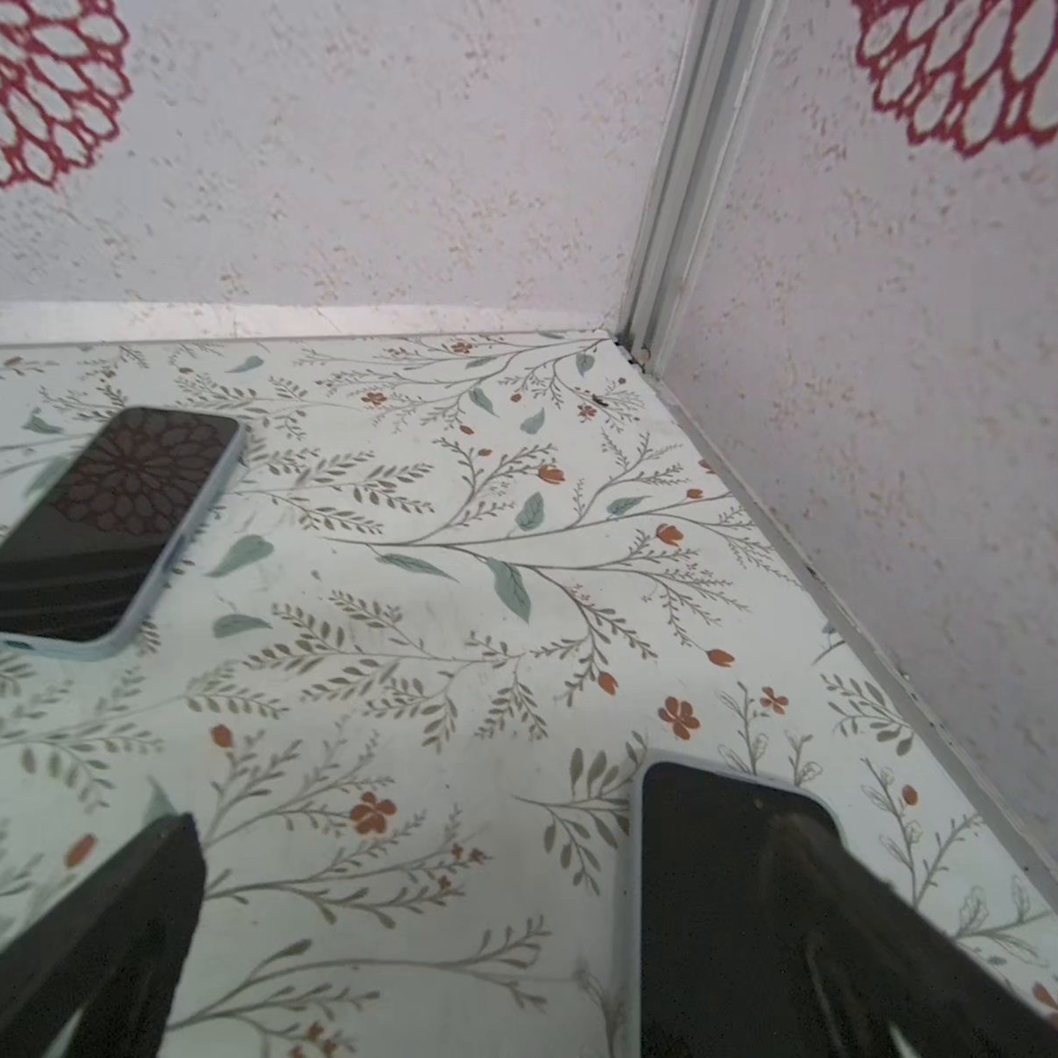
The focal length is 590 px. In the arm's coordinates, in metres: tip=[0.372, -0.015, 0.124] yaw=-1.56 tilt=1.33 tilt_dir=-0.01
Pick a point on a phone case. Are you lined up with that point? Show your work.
Phone case: at (83, 651)
Going straight down, the gripper lands at: (455, 1029)
Error right in the image ≈ -0.152 m
Error up in the image ≈ 0.109 m
Image right, in the arm's axes = (cos(yaw), sin(yaw)) = (cos(-1.56), sin(-1.56)) = (0.011, -1.000)
Image up, in the arm's axes = (-sin(yaw), cos(yaw)) = (1.000, 0.011)
Move = error right · image right + error up · image up = -0.152 · (0.011, -1.000) + 0.109 · (1.000, 0.011) = (0.107, 0.153) m
Target = tip + move = (0.372, -0.015) + (0.107, 0.153) = (0.479, 0.138) m
Distance to move = √(0.107² + 0.153²) = 0.187 m
Lined up (within 0.02 m)? 0.187 ≥ 0.02, so no
